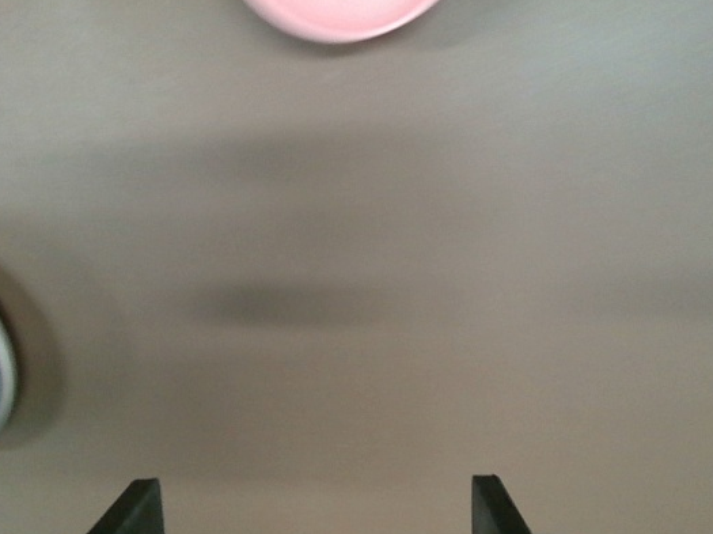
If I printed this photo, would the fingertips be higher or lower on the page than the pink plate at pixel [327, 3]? lower
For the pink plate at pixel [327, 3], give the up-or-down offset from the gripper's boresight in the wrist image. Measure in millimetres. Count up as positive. 208
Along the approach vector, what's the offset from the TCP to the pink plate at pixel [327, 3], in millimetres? 161
